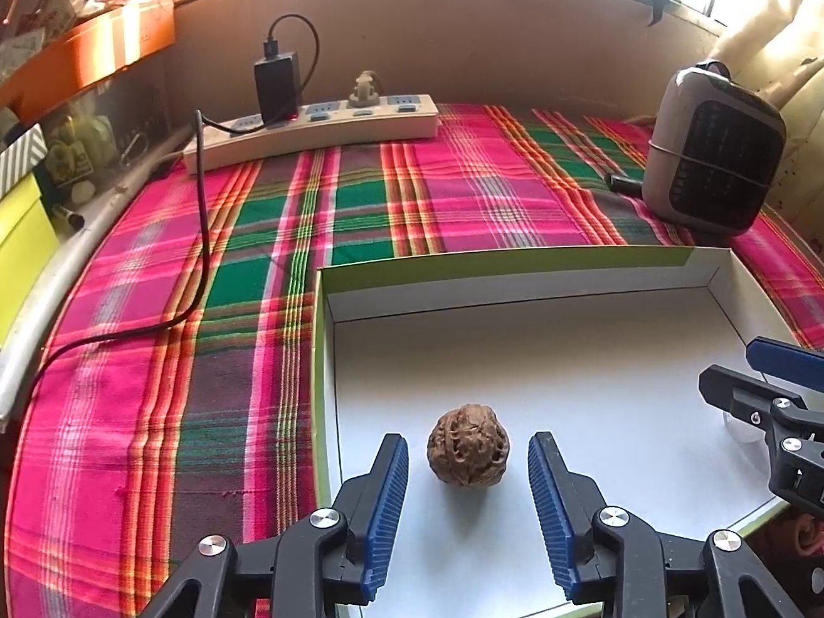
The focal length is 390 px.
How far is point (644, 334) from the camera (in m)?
0.194
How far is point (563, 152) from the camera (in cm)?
34.2
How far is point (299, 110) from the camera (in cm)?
30.4
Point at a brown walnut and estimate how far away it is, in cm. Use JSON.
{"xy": [468, 443], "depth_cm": 12.2}
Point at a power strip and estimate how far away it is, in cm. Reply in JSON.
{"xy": [402, 115], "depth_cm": 30.5}
